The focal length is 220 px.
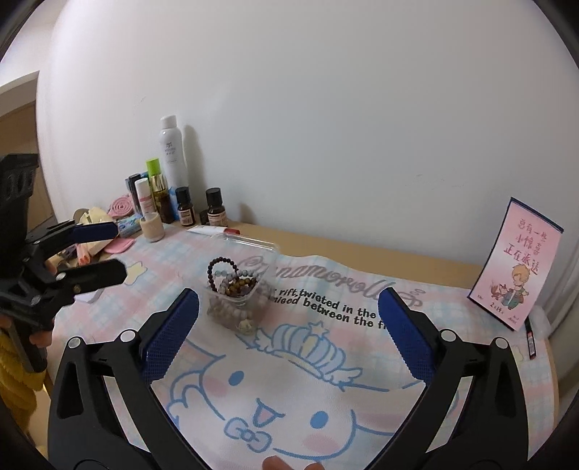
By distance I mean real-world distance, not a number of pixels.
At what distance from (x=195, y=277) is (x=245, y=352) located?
0.491 ft

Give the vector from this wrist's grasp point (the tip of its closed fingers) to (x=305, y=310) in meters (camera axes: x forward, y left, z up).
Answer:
(0.117, -0.020, -0.058)

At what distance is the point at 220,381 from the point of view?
174mm

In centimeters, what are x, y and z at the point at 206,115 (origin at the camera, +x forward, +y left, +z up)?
(39.4, 16.9, 23.4)

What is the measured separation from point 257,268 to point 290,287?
69 mm

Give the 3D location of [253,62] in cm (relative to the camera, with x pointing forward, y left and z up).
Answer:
(31.3, 6.2, 29.9)

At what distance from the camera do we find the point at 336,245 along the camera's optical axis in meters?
0.383

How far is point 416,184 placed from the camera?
1.030 ft

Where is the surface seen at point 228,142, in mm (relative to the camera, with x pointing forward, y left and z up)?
(408, 119, 171)

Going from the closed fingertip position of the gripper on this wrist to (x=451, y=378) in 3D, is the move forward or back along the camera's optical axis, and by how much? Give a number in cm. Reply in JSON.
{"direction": "back", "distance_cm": 8.7}

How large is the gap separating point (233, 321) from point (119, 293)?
0.671ft

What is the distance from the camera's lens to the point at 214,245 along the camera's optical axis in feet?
1.257

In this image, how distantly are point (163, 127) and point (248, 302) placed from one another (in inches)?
15.40

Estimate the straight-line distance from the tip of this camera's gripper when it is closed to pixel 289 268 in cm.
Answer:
19.9

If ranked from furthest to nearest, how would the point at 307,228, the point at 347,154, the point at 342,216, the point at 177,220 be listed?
1. the point at 177,220
2. the point at 307,228
3. the point at 342,216
4. the point at 347,154

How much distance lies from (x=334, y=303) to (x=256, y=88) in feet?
1.211

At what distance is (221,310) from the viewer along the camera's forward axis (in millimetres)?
233

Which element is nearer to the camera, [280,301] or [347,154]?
[280,301]

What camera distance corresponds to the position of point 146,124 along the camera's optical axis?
455mm

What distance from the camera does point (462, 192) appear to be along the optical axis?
0.283 metres

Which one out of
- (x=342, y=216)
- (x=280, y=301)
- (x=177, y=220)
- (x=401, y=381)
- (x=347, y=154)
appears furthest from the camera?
(x=177, y=220)

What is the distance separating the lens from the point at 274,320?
0.791 feet

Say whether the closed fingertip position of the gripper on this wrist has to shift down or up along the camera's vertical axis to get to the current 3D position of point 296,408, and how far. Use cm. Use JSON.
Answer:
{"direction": "down", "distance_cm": 12.5}

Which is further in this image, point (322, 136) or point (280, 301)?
point (322, 136)

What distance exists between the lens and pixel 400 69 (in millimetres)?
241

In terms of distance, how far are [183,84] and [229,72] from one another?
12.8 cm

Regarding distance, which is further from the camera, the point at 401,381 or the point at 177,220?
the point at 177,220
